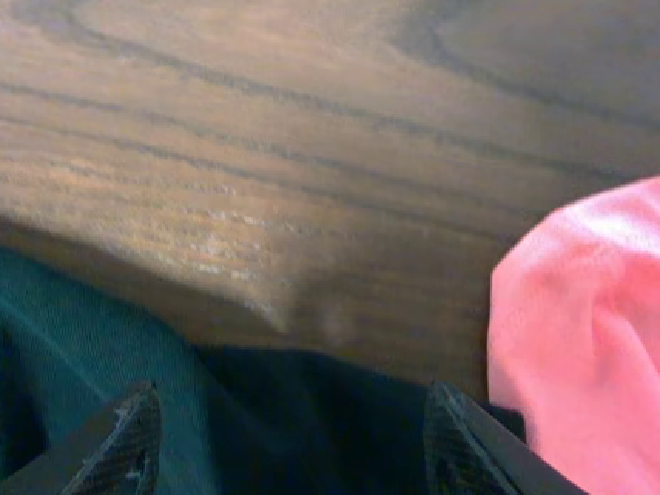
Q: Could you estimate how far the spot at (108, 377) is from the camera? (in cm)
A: Approximately 13.1 cm
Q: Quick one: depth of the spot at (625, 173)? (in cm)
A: Approximately 15.6 cm
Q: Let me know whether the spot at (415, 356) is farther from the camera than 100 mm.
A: Yes
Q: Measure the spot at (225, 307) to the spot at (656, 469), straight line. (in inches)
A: Approximately 4.4 in
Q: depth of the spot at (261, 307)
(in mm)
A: Approximately 148 mm
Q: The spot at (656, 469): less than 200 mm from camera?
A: Yes
